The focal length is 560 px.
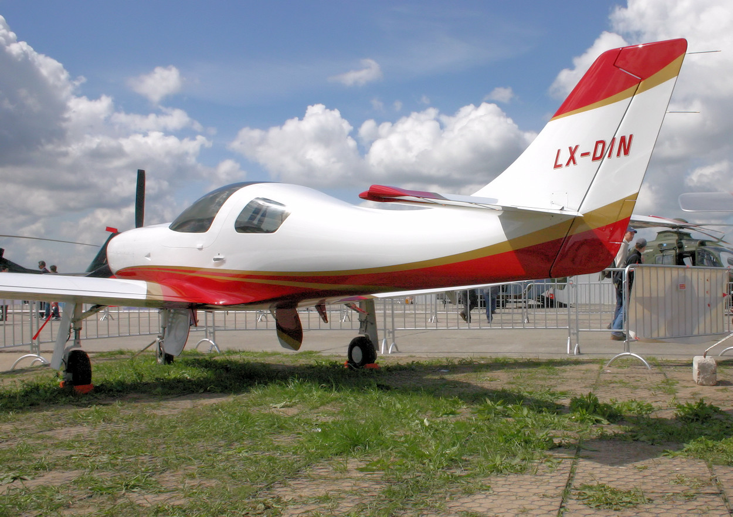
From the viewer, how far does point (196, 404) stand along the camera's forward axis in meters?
5.68

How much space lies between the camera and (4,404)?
5.69m

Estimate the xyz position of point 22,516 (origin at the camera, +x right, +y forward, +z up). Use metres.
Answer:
(-1.67, 2.73, -1.25)

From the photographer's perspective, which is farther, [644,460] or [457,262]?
[457,262]

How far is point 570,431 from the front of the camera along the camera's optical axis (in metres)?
4.30

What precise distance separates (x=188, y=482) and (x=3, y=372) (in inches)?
273

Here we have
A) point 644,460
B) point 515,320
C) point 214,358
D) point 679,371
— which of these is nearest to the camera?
point 644,460

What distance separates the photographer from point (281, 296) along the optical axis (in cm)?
609

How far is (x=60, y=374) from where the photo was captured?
25.0ft

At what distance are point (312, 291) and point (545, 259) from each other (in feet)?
8.10

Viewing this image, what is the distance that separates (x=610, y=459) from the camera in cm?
361

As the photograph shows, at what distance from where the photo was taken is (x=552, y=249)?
435 centimetres

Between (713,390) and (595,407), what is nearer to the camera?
(595,407)

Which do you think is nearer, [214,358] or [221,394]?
[221,394]

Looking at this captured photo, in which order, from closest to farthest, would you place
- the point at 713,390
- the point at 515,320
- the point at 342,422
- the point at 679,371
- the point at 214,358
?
the point at 342,422 → the point at 713,390 → the point at 679,371 → the point at 214,358 → the point at 515,320

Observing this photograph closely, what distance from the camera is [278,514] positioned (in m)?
2.73

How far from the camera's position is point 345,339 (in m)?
12.9

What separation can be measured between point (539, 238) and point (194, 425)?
314 cm

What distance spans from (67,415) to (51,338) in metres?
9.75

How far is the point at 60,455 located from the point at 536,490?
3.12 meters

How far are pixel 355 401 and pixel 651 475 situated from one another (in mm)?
2773

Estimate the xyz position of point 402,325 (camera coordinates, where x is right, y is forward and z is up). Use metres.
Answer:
(1.08, 16.89, -2.03)

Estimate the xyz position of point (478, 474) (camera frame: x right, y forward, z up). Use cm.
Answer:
(65, 328, -126)
